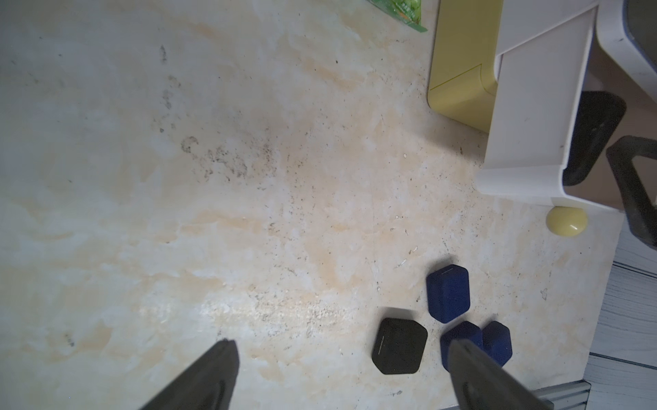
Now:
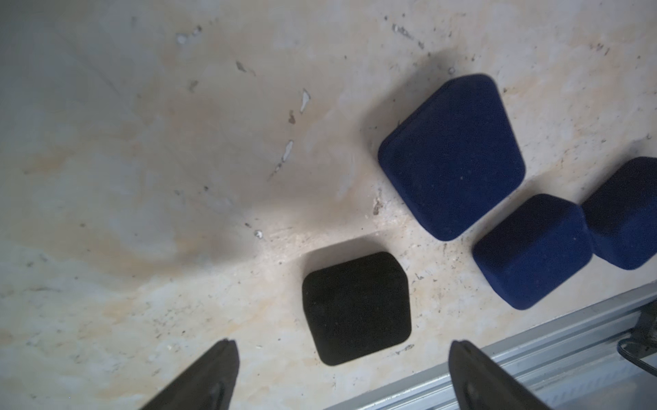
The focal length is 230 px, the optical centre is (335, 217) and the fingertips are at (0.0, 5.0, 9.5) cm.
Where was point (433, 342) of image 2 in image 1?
[410, 393]
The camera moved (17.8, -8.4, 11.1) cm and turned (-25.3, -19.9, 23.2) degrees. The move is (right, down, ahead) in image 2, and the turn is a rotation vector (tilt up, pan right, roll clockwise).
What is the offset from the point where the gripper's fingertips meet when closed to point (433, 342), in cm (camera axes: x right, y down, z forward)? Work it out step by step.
Same point in image 1: (410, 393)
Lens distortion: small
With the camera's turn undone = (410, 393) rotated by (25.3, 19.9, -23.2) degrees = (537, 231)
Shift in y = 231 - 342 = -111 px
Pixels from centre = 231 - 217 = 14 px
Depth = (focal length * move down - pixels from centre * move ahead) / shift = (230 * (-8.4) - 14 * 11.1) / (-111) = (-1932 - 155.4) / (-111) = -2087.4 / (-111) = 18.8 cm
Right of the camera: about 7.9 cm
Down from the camera: about 9.6 cm
From the fingertips = (right, down, depth) - fingertips = (7.9, 9.6, 18.8) - (0.0, 5.0, 9.5) = (7.9, 4.6, 9.3) cm
Would closing now pinch that exact spot? no
